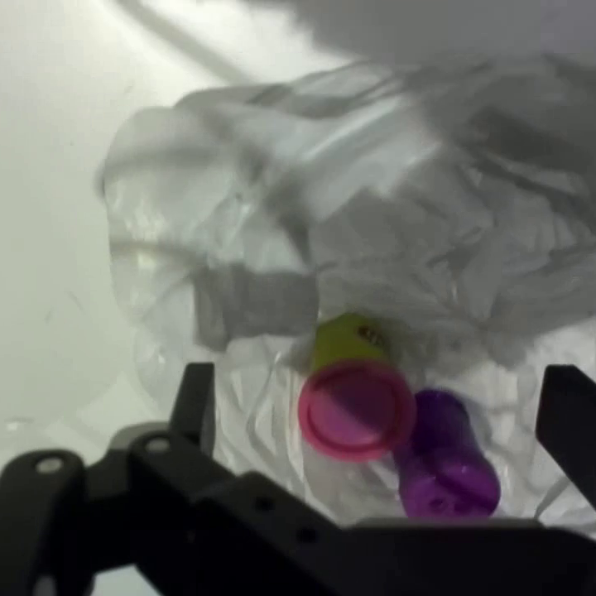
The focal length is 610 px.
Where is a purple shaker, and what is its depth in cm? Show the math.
Location: (448, 477)
Edge pixels: (395, 462), (480, 449)
Apparent size = sqrt((480 - 395)**2 + (462 - 449)**2) = 86 px
True size ~ 4.0 cm
Distance from the camera = focal length * true size / apparent size = 610 * 4.0 / 86 = 28.4 cm
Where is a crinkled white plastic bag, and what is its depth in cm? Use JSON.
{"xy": [525, 205], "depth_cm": 27.0}
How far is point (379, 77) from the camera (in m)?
0.253
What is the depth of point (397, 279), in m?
0.279
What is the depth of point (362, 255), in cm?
28.0
